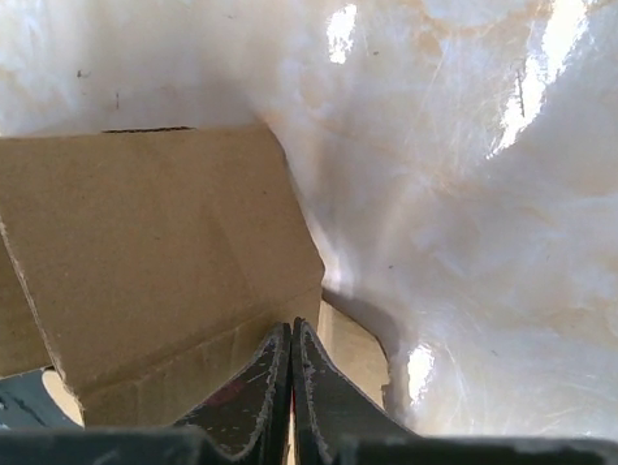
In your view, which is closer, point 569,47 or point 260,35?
point 569,47

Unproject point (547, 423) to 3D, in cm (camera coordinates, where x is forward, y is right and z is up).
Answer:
(14.8, 7.1, -5.7)

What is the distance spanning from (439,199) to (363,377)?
2.85 inches

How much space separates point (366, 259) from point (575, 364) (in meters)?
0.07

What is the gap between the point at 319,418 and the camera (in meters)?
0.08

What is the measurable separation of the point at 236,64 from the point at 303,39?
2.7cm

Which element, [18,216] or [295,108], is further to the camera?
[295,108]

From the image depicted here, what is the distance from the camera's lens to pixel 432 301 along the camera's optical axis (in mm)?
155

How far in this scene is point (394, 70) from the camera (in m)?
0.14

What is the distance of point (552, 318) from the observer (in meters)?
0.14

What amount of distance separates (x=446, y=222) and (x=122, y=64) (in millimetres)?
135

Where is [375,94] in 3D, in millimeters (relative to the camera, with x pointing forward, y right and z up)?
(143, 18, 38)

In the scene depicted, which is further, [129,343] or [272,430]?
[129,343]

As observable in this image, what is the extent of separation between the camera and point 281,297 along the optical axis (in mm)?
148

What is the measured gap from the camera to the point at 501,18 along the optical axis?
0.393 ft

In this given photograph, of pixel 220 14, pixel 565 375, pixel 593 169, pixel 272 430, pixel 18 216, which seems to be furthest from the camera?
pixel 220 14

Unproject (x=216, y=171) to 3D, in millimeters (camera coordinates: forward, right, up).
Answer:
(142, -26, 17)

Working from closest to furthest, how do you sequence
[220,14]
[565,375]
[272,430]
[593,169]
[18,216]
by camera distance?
[272,430], [18,216], [593,169], [565,375], [220,14]

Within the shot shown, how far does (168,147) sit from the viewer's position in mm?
133

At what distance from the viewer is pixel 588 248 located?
0.13 meters

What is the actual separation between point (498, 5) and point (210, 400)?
4.18 inches

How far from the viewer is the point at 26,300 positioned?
0.10 metres

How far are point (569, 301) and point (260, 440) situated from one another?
3.90 inches
